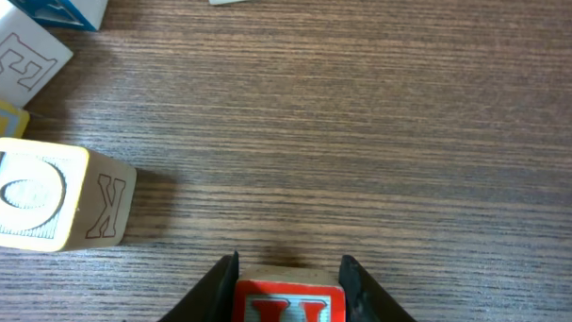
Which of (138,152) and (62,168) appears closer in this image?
(62,168)

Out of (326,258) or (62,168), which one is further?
(326,258)

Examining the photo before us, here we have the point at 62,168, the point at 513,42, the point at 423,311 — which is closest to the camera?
the point at 62,168

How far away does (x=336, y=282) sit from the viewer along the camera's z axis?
0.08 m

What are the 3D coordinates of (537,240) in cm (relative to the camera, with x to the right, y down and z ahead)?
(9.7, 3.1, 11.6)

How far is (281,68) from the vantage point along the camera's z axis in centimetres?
13.0

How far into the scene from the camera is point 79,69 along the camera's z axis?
0.13m

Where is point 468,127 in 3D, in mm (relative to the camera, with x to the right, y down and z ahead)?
(76, -14, 126)

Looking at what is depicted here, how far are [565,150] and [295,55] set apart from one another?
119 mm

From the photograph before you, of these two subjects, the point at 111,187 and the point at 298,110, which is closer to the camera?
the point at 111,187

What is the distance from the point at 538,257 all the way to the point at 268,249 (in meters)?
0.10

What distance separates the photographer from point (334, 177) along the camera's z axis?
120 mm

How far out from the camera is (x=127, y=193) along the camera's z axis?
0.11 meters

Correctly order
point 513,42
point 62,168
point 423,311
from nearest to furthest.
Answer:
point 62,168, point 423,311, point 513,42

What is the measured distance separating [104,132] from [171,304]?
7.2 centimetres

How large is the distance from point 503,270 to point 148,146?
14.5 centimetres

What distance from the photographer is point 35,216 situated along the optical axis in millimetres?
85

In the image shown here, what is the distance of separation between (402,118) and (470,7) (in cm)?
6.6

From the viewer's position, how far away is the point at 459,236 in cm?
11.6

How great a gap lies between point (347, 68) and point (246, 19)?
0.05m

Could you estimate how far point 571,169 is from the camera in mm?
123

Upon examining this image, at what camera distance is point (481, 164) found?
122mm

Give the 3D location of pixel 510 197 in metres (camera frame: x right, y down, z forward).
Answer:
(0.089, 0.015, 0.120)
